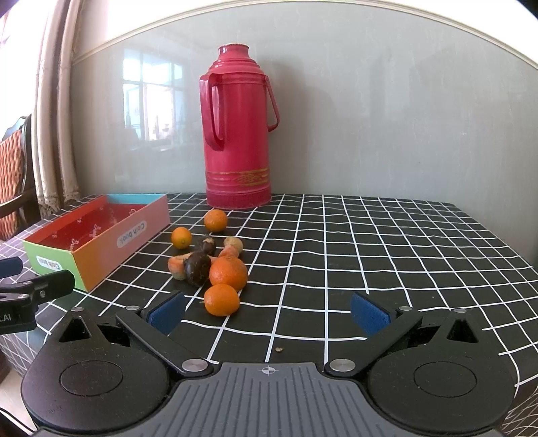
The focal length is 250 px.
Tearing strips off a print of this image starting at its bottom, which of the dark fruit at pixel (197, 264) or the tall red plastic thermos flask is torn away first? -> The dark fruit.
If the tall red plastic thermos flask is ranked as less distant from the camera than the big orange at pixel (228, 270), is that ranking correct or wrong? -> Wrong.
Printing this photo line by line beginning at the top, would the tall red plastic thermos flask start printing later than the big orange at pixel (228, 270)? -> No.
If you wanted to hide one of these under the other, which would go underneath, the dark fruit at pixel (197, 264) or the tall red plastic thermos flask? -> The dark fruit.
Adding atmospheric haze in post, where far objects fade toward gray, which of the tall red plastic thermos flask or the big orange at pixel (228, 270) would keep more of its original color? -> The big orange.
